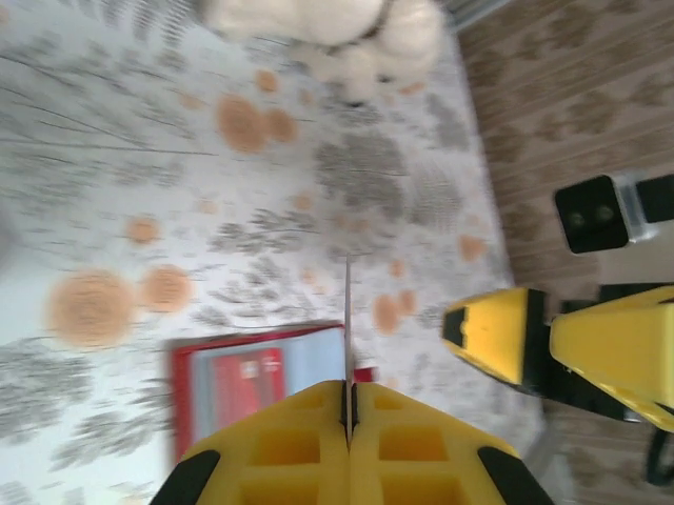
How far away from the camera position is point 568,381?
229 millimetres

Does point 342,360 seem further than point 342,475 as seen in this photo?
Yes

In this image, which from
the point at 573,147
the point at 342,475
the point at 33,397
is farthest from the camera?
the point at 573,147

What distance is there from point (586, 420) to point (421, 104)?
1.876 ft

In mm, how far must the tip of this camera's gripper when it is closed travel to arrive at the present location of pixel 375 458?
32

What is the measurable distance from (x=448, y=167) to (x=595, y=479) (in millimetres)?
567

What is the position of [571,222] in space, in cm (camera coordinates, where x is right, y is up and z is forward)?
(13.6, 1.8, 24.0)

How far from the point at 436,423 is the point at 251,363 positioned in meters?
0.220

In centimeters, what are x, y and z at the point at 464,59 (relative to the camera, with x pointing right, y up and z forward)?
(23.1, 36.0, 75.6)

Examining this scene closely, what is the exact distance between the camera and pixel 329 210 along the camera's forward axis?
0.374 metres

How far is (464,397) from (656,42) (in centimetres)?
56.1

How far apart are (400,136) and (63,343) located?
403mm

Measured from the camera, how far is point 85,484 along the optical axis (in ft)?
0.665

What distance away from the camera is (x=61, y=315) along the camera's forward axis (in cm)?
20.8

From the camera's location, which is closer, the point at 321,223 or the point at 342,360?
the point at 342,360

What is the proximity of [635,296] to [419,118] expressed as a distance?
425 millimetres

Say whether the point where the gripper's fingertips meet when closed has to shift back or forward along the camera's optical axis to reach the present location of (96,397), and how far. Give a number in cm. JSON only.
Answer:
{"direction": "forward", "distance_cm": 11.9}

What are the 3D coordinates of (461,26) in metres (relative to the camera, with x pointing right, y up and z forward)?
(0.220, 0.411, 0.737)

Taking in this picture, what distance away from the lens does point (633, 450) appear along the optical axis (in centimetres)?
62.9

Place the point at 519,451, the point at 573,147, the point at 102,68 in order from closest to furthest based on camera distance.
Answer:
the point at 102,68 → the point at 519,451 → the point at 573,147

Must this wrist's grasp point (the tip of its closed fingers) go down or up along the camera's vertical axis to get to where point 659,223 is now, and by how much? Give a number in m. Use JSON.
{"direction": "up", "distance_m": 0.049}

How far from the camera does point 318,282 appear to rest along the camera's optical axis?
13.71 inches

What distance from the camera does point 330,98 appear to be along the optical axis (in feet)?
1.332

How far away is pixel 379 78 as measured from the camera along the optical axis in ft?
1.284

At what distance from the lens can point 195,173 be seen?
280mm

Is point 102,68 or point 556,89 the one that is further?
point 556,89

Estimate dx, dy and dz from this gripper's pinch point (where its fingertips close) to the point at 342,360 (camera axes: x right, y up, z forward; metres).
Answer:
(0.000, -0.054, 0.245)
